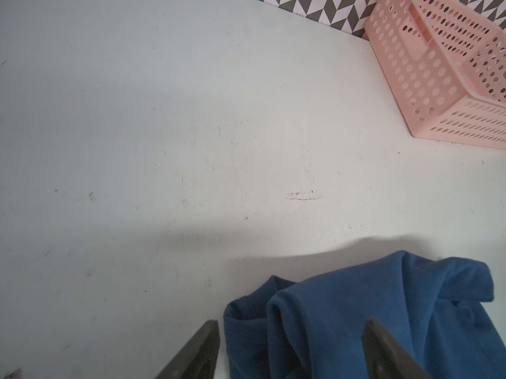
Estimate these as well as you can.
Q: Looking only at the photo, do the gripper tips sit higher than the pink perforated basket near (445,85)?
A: no
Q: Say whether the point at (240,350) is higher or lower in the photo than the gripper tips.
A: lower
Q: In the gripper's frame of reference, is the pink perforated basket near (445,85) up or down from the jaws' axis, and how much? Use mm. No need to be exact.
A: 88 millimeters up
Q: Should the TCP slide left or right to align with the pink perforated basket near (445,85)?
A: right
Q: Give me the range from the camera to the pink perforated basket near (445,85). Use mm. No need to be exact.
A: 276 millimeters
